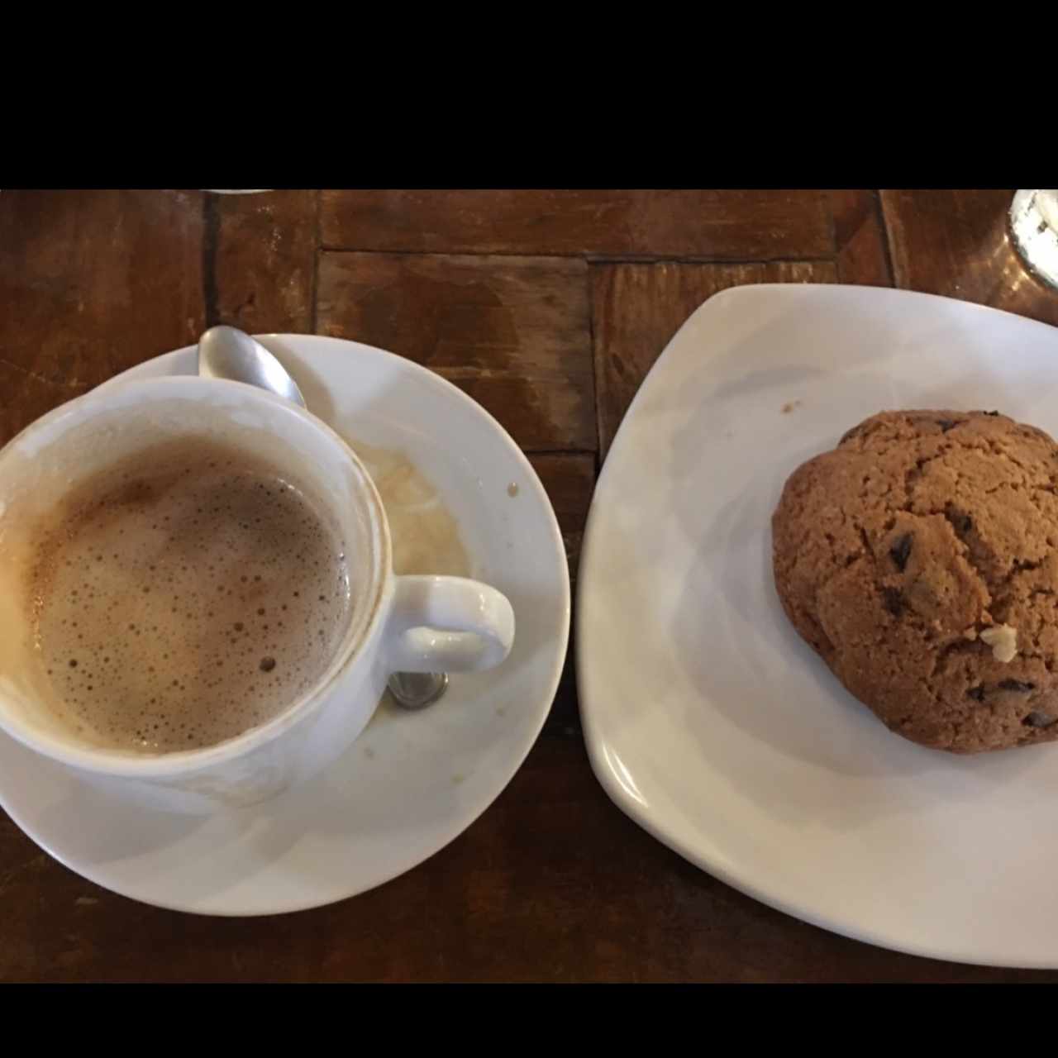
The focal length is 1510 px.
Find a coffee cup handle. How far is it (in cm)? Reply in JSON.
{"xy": [448, 626], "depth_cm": 33.7}
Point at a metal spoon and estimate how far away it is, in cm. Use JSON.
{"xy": [275, 378], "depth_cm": 39.3}
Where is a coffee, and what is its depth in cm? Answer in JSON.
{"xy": [188, 599], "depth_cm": 36.8}
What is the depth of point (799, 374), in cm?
45.7
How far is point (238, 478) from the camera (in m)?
0.377
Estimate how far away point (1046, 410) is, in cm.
45.6
